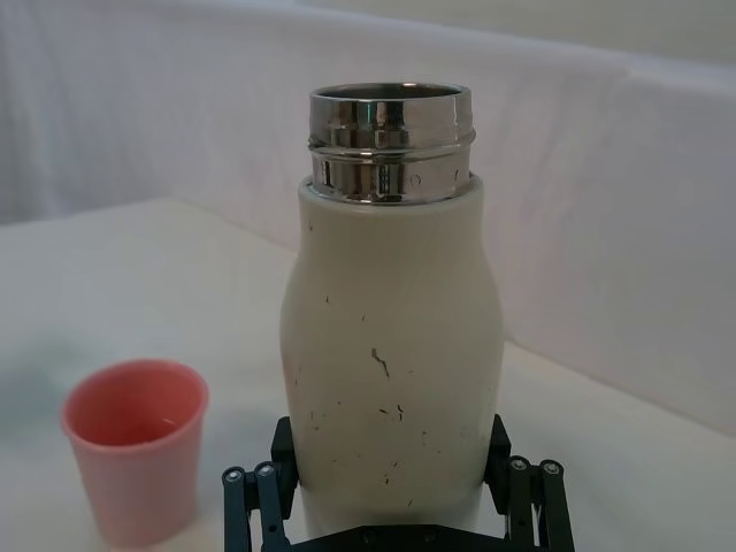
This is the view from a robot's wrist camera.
**does the spot at <621, 280> sit closer to the lens than the spot at <354, 282> does
(Y/N)**
N.

**Determine whether the spot at <611, 490> is positioned farther from the camera than the spot at <303, 469>. (Y/N)**
Y.

**What is the depth value of the spot at <705, 197>? A rough figure will do.**
About 0.37 m.

**Can you tell how far the spot at <275, 121> is from the camera? A rough figure will do.**
The camera is 0.57 m from the spot at <275, 121>.

**What depth does the camera see the spot at <90, 384> at? A rough figure will do.**
I'd say 0.24 m.

